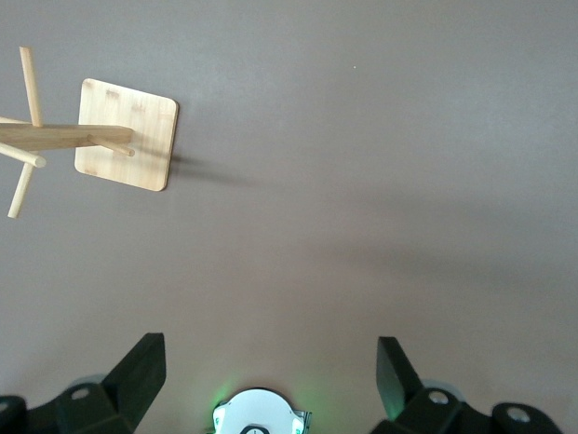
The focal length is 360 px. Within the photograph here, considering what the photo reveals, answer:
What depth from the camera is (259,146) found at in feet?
2.043

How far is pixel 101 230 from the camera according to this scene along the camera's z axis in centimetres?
67.0

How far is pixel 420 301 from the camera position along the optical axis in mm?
672

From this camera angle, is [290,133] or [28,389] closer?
[290,133]

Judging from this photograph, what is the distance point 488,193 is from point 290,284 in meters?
0.387

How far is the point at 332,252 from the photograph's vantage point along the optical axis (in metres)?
0.659

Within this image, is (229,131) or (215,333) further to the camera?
(215,333)

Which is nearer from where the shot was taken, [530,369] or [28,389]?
[530,369]

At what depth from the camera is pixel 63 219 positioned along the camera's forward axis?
0.669 meters

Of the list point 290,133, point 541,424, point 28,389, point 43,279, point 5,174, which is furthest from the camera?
point 28,389

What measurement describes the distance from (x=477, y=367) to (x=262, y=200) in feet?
1.752

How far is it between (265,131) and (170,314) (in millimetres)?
395

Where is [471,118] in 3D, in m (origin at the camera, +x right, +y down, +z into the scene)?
(0.305, -0.164, 0.595)

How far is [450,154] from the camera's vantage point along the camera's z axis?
610 millimetres

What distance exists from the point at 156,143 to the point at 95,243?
0.748ft

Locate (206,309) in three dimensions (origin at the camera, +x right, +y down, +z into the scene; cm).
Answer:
(-16.0, 17.9, 69.7)

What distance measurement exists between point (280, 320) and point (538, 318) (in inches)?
19.26

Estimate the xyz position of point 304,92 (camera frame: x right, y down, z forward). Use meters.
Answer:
(0.026, -0.206, 0.599)

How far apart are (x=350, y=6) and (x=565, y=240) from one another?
1.806 ft

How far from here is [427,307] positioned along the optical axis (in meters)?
0.674

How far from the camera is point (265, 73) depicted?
595 millimetres

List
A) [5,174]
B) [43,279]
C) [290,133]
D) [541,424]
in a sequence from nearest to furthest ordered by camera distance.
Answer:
[541,424] < [290,133] < [5,174] < [43,279]

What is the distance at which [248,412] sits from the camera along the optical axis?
70.0 centimetres
